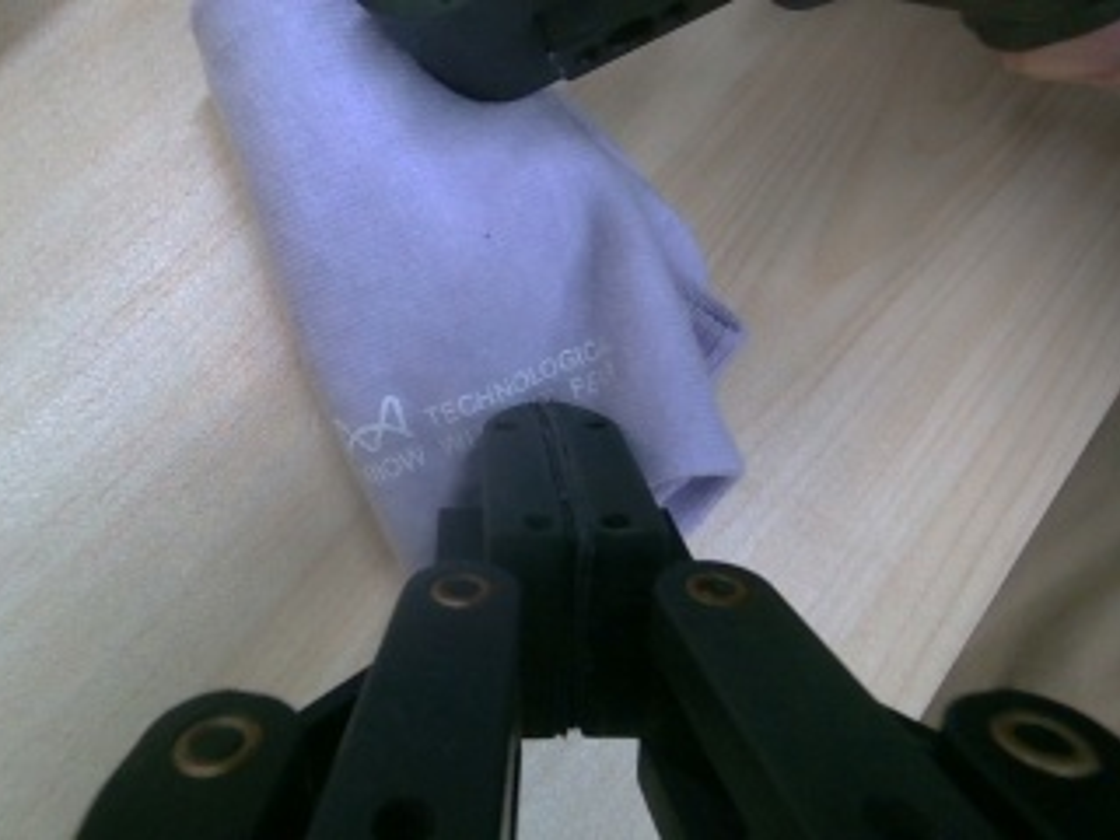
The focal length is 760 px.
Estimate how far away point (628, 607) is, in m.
0.07
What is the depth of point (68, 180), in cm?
10.7
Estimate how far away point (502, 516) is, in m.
0.08
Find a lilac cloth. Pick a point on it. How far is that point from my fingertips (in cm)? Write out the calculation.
Where the fingertips would meet: at (538, 463), depth ≈ 11.2 cm
Lilac cloth: at (491, 274), depth ≈ 8.7 cm
Ahead = object depth − fingertip depth = 8.7 − 11.2 = -2.5 cm
Right of the fingertips ≈ -0.8 cm
Down from the fingertips ≈ -2.3 cm
Straight-line distance = √(ahead² + right² + down²) = √((-2.5)² + (-0.8)² + (-2.3)²) = 3.5 cm
